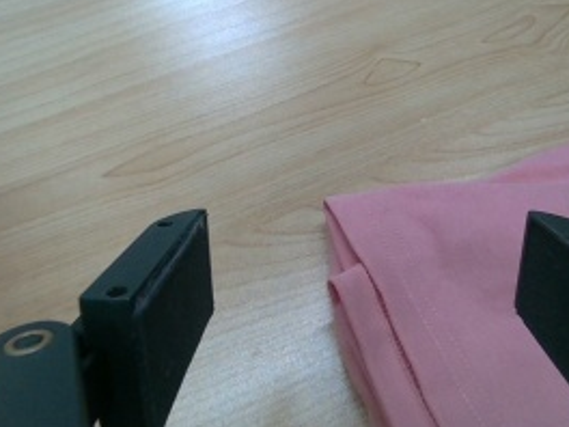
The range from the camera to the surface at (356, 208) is 16.4 centimeters.
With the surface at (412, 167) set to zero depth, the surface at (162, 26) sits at 6.1 centimeters.
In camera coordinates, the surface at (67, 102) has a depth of 23.3 centimeters.
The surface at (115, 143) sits 21.6 centimeters from the camera.
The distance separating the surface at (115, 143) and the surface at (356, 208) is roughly 11.7 centimeters.
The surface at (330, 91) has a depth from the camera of 22.2 centimeters.
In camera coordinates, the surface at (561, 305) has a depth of 8.2 centimeters.
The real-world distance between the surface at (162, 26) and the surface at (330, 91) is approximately 10.3 centimeters.
